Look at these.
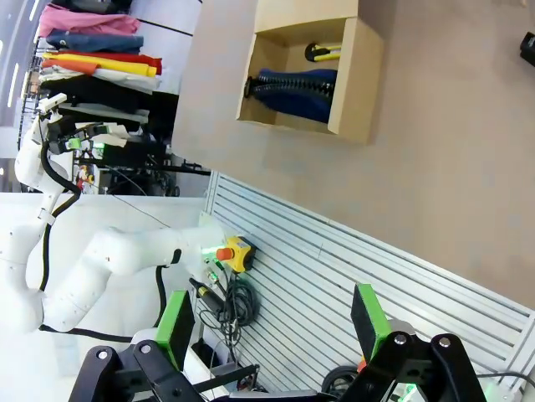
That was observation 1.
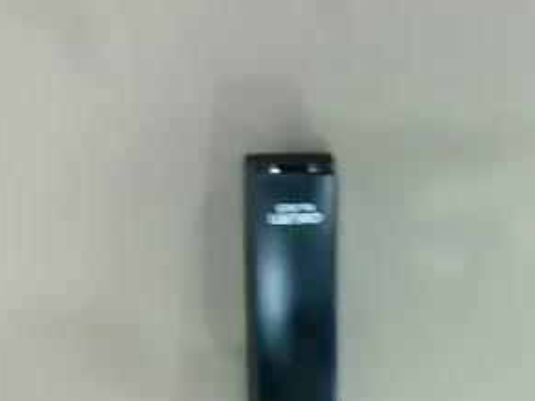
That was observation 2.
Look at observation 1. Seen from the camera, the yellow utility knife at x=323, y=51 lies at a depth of 49.5 centimeters.
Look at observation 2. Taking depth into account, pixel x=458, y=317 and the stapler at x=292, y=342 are 8.4 centimeters apart.
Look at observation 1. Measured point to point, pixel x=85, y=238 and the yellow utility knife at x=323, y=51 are 163.2 centimeters apart.
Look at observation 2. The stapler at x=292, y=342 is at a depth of 21.1 centimeters.
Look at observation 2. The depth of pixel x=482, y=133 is 24.2 centimeters.
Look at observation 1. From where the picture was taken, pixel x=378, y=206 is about 44.2 centimeters away.
